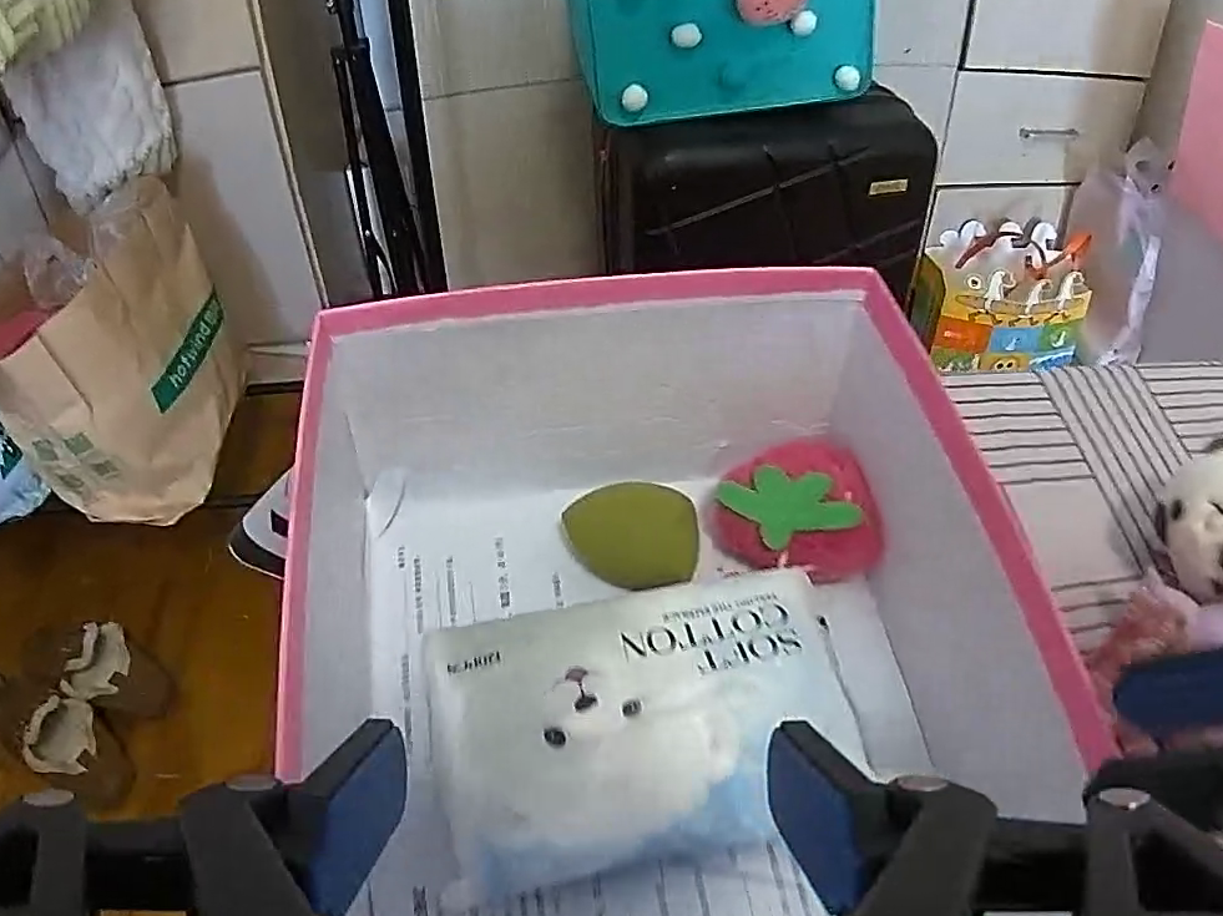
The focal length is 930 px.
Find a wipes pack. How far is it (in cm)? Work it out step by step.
Position in the image: (596, 735)
Edges: (436, 771), (844, 696)
Size in the image = √((844 - 436)² + (771 - 696)²) = 415 px
True size ≈ 13.3 cm
Depth = focal length × true size / size in the image = 930 × 13.3 / 415 = 29.8 cm
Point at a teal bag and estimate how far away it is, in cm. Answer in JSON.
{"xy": [721, 4], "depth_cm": 76.8}
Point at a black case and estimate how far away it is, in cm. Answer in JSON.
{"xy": [824, 185], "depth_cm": 89.2}
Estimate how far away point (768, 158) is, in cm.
86.6
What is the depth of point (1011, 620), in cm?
24.9
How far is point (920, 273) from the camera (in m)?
1.310
